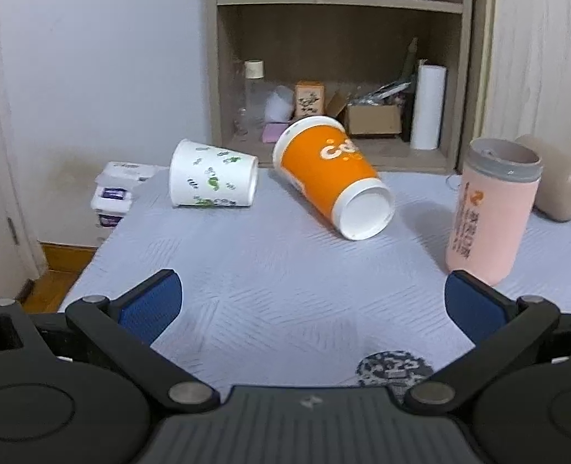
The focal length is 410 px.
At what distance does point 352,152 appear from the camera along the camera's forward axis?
396 mm

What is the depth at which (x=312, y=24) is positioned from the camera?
2.960 ft

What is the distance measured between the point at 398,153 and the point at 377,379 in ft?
2.120

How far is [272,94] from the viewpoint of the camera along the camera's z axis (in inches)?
36.50

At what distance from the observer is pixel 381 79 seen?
0.958 metres

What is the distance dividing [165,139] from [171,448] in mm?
1210

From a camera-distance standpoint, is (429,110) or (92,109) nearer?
(429,110)

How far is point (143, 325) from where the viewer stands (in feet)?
0.384

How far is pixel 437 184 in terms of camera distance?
19.34 inches

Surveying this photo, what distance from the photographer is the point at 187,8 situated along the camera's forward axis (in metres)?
0.972

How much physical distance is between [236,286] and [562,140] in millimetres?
713

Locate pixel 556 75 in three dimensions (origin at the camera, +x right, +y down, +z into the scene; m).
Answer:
(0.505, -0.278, 0.607)

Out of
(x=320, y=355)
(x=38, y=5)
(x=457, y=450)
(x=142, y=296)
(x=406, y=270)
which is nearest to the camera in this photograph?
(x=457, y=450)

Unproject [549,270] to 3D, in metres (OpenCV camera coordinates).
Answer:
(0.243, 0.044, 0.327)

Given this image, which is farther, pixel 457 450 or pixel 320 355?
pixel 320 355

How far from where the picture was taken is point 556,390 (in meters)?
0.056

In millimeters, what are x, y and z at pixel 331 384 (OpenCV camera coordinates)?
(27, 94, 240)

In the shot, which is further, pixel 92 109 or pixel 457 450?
pixel 92 109

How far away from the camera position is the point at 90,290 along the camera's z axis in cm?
31.0

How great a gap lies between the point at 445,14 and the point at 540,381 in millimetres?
855

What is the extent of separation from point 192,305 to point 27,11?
1235 mm

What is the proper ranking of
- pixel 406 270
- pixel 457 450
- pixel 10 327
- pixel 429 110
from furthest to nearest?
pixel 429 110 > pixel 406 270 > pixel 10 327 > pixel 457 450

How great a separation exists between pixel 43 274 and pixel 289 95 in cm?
121.8
